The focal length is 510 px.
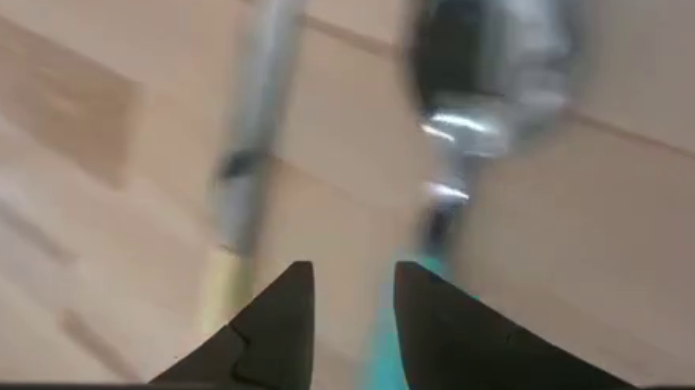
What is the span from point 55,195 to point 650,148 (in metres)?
0.25

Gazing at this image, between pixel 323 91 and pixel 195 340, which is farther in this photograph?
pixel 195 340

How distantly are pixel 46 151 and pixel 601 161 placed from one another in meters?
0.24

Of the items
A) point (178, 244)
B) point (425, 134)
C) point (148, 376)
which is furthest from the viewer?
point (148, 376)

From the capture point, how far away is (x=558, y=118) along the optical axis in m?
0.13

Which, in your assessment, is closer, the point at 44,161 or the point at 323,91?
the point at 323,91

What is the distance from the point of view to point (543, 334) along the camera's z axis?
5.54 inches

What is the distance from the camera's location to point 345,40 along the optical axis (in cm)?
15.3

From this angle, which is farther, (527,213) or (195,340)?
(195,340)

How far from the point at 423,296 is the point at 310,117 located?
89 mm

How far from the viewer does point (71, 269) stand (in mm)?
253

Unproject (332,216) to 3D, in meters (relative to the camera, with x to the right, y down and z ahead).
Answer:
(-0.005, 0.007, 0.167)

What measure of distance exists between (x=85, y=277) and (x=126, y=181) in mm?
66

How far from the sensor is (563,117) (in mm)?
128

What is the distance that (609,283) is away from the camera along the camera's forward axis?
130 millimetres

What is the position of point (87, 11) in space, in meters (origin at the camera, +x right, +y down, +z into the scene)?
(-0.112, -0.079, 0.210)

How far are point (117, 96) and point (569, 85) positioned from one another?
0.17m

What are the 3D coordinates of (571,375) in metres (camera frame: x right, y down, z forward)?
(0.027, 0.021, 0.063)

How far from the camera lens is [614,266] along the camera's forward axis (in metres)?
0.13

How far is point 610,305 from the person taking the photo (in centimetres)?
13.1

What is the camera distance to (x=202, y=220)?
19.8 centimetres

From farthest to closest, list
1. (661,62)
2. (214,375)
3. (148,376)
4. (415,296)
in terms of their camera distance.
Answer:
(148,376) > (661,62) > (415,296) > (214,375)

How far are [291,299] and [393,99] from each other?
0.08 metres
